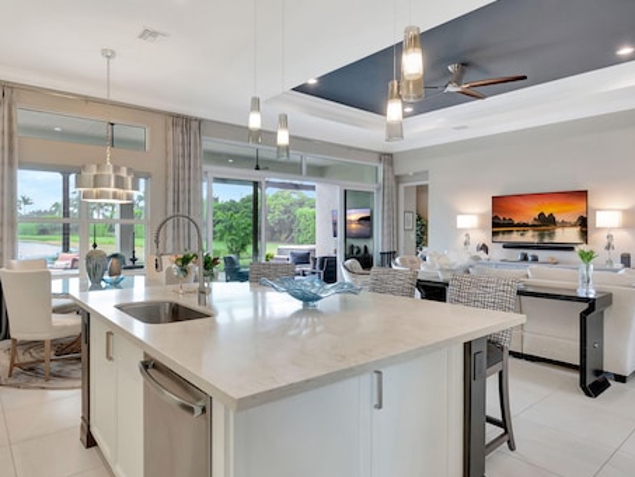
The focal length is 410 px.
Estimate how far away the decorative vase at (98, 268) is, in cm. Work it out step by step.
Edges: (96, 248), (96, 287)
Physical size ≈ 37.5 cm
Size in pixels = 287 − 248 = 39 px
Distance from the camera = focal length × physical size ÷ size in pixels = 410 × 37.5 ÷ 39 = 394.2 cm
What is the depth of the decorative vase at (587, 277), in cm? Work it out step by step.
Edges: (584, 263), (586, 297)
Physical size ≈ 28.4 cm
Size in pixels = √((586 − 584)² + (297 − 263)²) = 34 px
Distance from the camera = focal length × physical size ÷ size in pixels = 410 × 28.4 ÷ 34 = 342.5 cm
